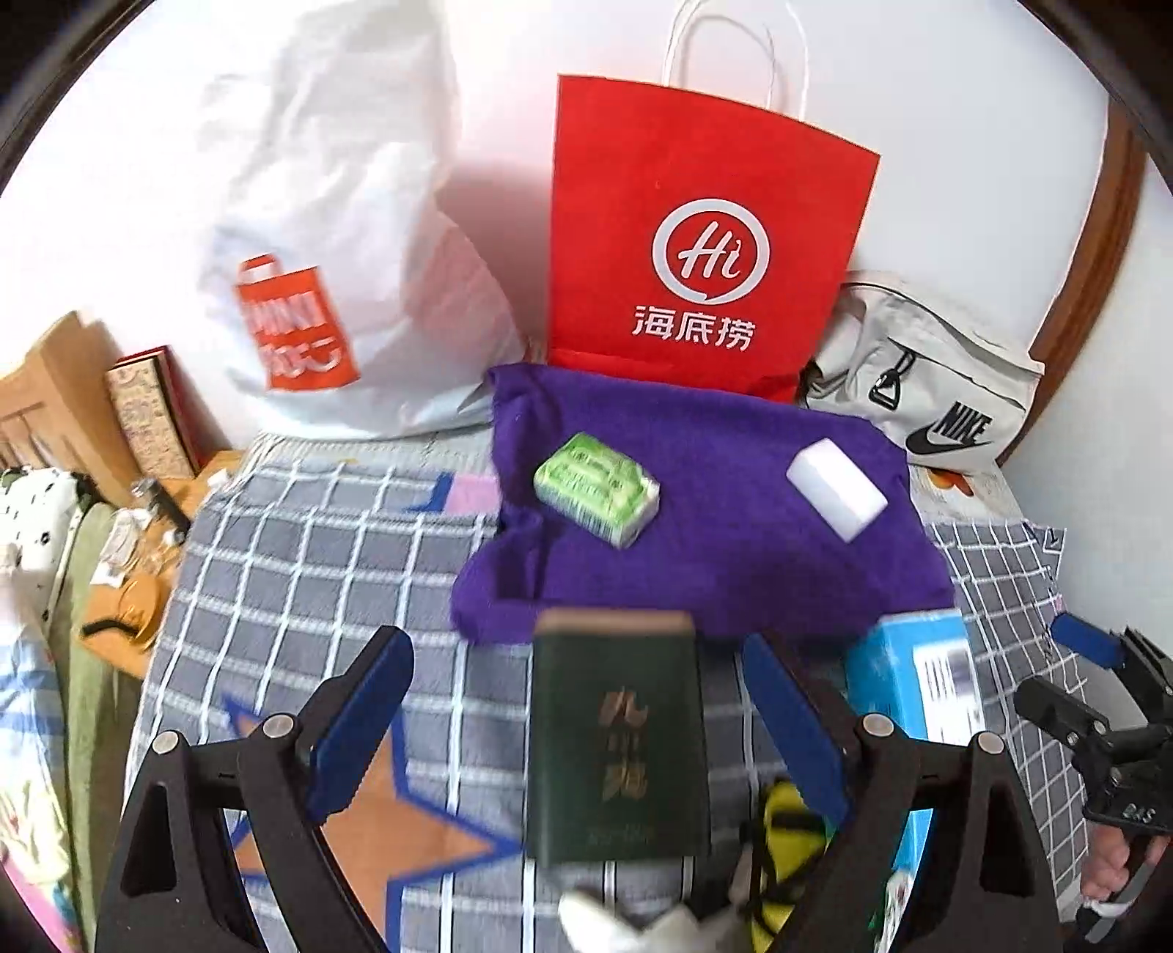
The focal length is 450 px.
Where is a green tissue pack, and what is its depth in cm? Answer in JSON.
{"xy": [596, 488], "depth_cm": 29.0}
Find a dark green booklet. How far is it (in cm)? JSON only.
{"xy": [616, 741], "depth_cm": 17.3}
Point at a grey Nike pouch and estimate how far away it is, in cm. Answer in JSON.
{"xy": [932, 382], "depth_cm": 31.9}
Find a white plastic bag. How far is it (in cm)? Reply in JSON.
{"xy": [331, 294], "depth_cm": 20.5}
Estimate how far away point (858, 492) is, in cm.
31.5
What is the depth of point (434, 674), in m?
0.239
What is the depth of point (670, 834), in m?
0.148
